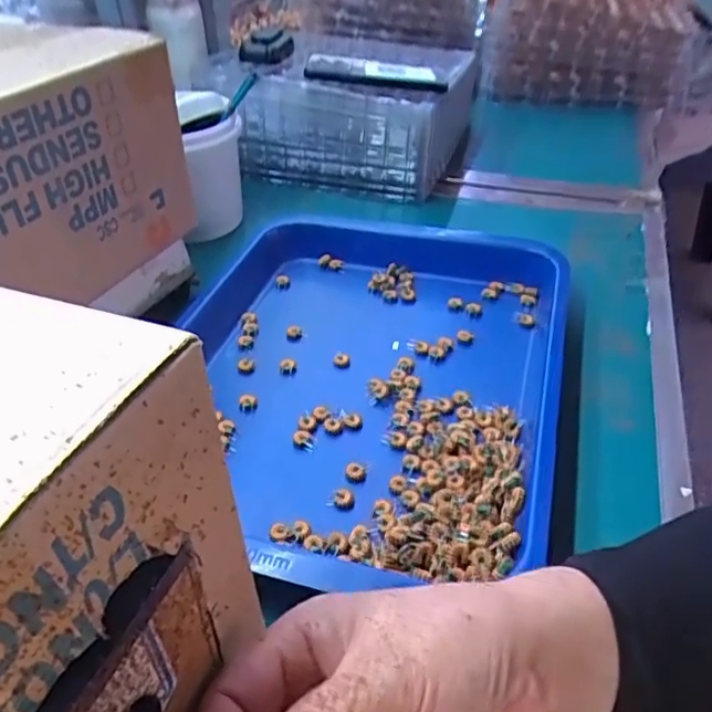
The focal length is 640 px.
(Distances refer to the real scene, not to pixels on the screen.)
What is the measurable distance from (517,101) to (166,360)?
101.6cm

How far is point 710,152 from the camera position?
4.851ft

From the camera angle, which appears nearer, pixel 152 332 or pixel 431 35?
pixel 152 332

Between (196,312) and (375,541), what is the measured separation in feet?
0.834

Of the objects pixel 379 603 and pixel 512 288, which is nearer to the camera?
pixel 379 603

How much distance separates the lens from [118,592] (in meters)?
0.166

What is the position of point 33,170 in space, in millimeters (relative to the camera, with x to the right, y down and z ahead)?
(-203, -117, 403)

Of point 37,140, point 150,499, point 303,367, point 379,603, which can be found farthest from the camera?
point 303,367

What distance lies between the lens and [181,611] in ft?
0.615

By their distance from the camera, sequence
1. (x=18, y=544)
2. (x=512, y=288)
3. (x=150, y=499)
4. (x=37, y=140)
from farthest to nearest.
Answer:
(x=512, y=288)
(x=37, y=140)
(x=150, y=499)
(x=18, y=544)

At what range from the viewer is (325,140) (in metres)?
0.737

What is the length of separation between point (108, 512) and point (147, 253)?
395mm

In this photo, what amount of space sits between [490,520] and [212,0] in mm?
712

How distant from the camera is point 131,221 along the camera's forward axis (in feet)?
1.605

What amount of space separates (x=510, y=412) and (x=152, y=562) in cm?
33.0

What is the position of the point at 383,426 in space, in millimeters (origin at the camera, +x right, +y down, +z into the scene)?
(20, 51, 465)

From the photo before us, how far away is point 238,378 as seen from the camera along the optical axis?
0.510 meters

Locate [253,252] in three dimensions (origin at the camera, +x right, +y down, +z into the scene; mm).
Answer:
(-96, -97, 600)

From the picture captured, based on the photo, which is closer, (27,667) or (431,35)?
(27,667)

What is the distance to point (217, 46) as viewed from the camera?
2.576ft

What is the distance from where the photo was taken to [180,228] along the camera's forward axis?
1.789 feet

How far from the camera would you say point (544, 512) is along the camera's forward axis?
13.92 inches

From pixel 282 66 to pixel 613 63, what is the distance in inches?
19.24
